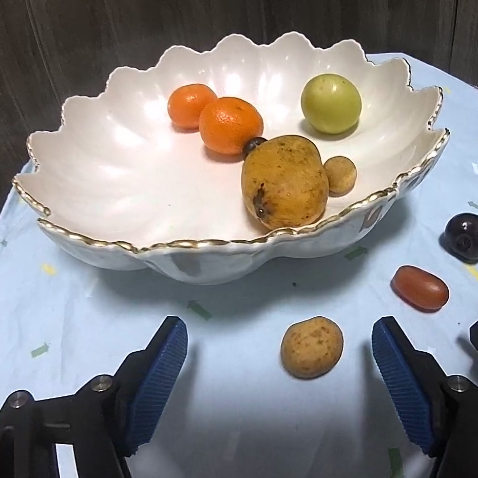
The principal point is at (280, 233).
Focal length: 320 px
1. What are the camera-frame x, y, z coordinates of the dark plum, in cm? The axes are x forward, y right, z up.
[15.2, 10.4, 0.2]
